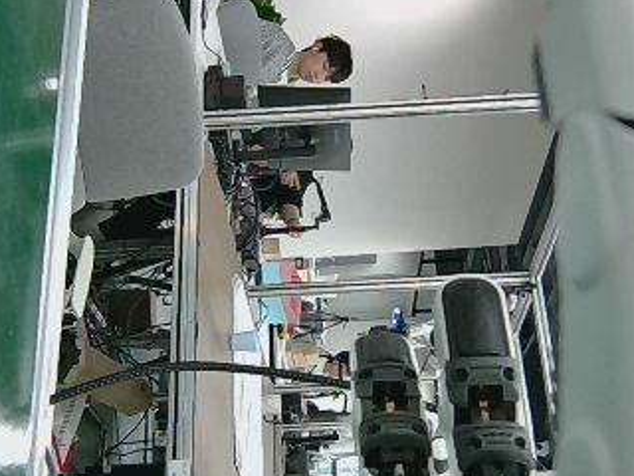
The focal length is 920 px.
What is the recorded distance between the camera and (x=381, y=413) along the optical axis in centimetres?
22.4

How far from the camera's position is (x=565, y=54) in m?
0.085

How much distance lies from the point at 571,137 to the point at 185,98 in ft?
5.744

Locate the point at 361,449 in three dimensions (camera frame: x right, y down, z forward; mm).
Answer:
(11, 51, 219)

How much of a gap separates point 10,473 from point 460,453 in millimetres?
128

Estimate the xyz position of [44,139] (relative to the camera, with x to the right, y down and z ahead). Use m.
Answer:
(-0.093, -0.033, 0.313)

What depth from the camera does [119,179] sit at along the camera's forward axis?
1.833 m

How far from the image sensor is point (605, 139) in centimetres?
7.8

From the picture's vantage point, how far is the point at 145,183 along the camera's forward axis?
1860 mm

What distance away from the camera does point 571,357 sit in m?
0.078

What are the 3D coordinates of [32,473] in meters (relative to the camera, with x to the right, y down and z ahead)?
(-0.086, 0.071, 0.275)

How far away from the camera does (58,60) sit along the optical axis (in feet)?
1.114

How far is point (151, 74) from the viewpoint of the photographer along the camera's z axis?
1728 millimetres

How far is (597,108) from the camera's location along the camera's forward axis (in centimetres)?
8.0

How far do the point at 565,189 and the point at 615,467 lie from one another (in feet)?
0.082

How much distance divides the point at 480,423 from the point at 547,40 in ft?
0.468
